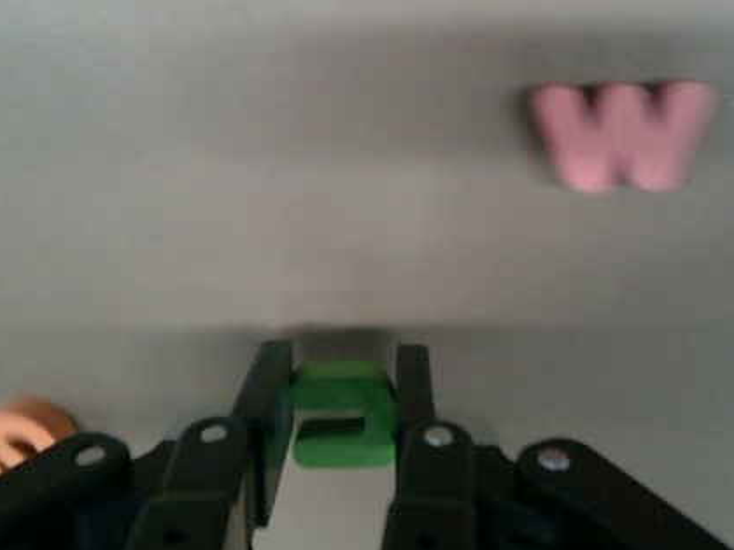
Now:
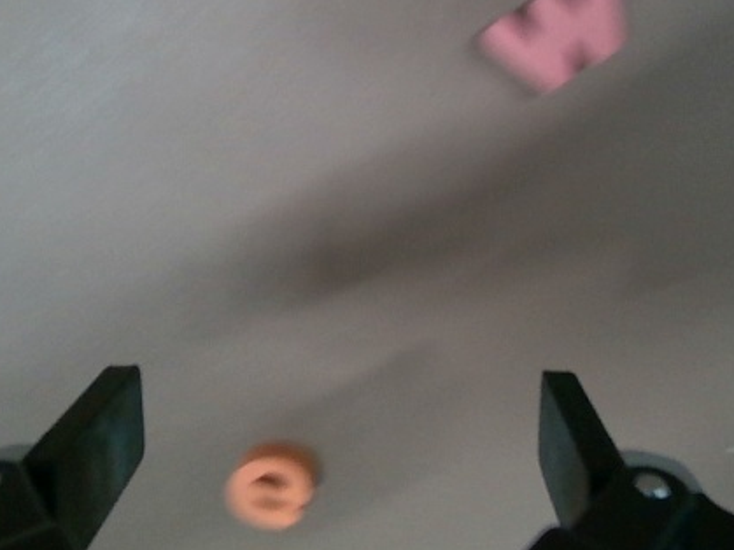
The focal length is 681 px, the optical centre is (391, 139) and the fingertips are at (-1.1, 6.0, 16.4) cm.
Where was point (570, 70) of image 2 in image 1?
[606, 181]
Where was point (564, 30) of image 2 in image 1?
[623, 137]
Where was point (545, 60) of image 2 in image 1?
[587, 156]
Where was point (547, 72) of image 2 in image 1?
[582, 170]
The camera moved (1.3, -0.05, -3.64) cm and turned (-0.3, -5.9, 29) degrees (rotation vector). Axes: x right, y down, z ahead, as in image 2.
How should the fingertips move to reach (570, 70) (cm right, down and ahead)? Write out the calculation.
In image 1: (606, 181)
Lens distortion: small
Corrected for the turn = (606, 181) rotated by (0.3, 5.9, -29) degrees = (675, 48)
Disparity in x = 675 - 570 = 105 px
Pixels from centre = 675 - 391 = 284 px
Depth = (focal length * move right - pixels from centre * move ahead) / disparity = (681 * 1.3 - 284 * (-3.64)) / 105 = (885.3 - (-1033.76)) / 105 = 1919.06 / 105 = 18.3 cm
Right of the camera = (x - centre x) * depth / focal length = (570 - 391) * 18.3 / 681 = 4.8 cm
Down from the camera = (y - centre y) * depth / focal length = (70 - 139) * 18.3 / 681 = -1.9 cm
Offset = (right, down, depth) - fingertips = (4.8, -1.9, 18.3) - (-1.1, 6.0, 16.4) = (5.9, -7.9, 1.9) cm
Would the fingertips close on that exact spot? no
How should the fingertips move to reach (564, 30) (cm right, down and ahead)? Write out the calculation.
In image 1: (623, 137)
Lens distortion: small
Corrected for the turn = (623, 137) rotated by (0.3, 5.9, -29) degrees = (669, -1)
Disparity in x = 669 - 564 = 105 px
Pixels from centre = 669 - 391 = 278 px
Depth = (focal length * move right - pixels from centre * move ahead) / disparity = (681 * 1.3 - 278 * (-3.64)) / 105 = (885.3 - (-1011.92)) / 105 = 1897.22 / 105 = 18.1 cm
Right of the camera = (x - centre x) * depth / focal length = (564 - 391) * 18.1 / 681 = 4.6 cm
Down from the camera = (y - centre y) * depth / focal length = (30 - 139) * 18.1 / 681 = -2.9 cm
Offset = (right, down, depth) - fingertips = (4.6, -2.9, 18.1) - (-1.1, 6.0, 16.4) = (5.7, -8.9, 1.7) cm
Would the fingertips close on that exact spot? no
